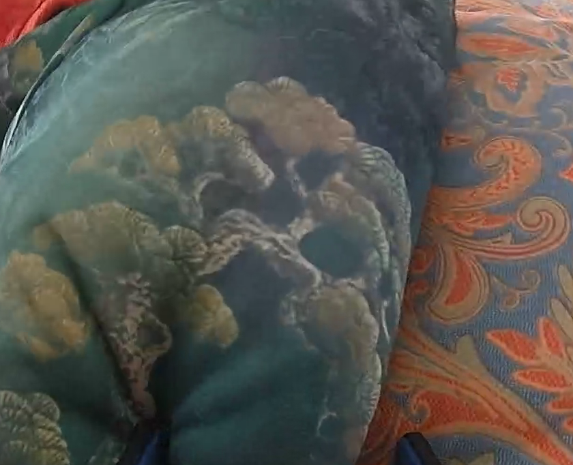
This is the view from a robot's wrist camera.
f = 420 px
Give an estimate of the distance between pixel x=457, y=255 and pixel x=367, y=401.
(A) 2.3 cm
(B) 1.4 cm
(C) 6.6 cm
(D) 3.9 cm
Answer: (C) 6.6 cm
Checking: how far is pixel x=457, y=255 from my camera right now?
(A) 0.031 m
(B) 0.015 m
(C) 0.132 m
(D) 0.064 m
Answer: (C) 0.132 m
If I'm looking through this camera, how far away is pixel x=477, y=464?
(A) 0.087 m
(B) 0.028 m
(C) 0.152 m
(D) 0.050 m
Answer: (A) 0.087 m
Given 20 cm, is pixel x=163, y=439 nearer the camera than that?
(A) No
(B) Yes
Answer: (B) Yes
